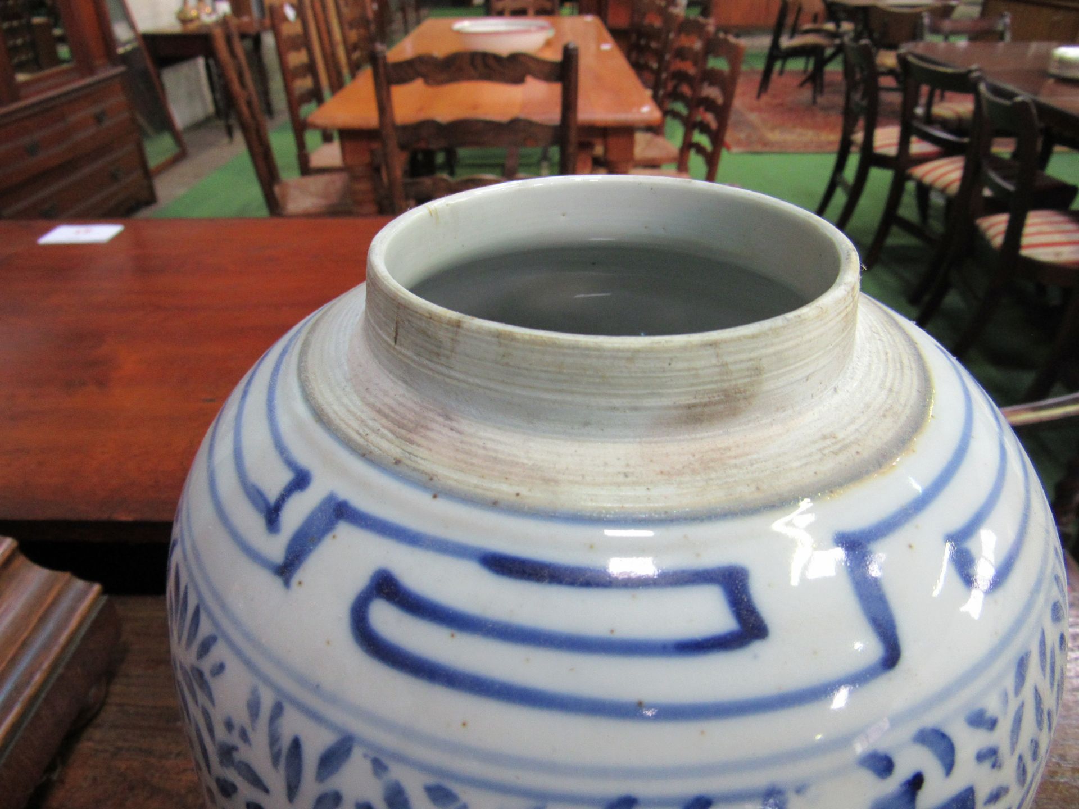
Could you tell me how long the white ceramic bowl near <503, 35> is in the real world? A rough figure will do. Tell me briefly. Answer: It measures roughly 31 cm.
Using depth, how far is the chair with striped seat near <932, 169> from the pine dining table near <499, 101>? A rough figure will do. Tell me briefly. Answer: Around 152 cm.
Which of the pine dining table near <499, 101> and the chair with striped seat near <932, 169> is at the greater distance from the camera? Tell me briefly. Answer: The chair with striped seat sits farther back.
How far away from the viewer does the white ceramic bowl near <503, 35> sit? A rough figure will do. Tell me briefly. Answer: Its depth is about 327 cm.
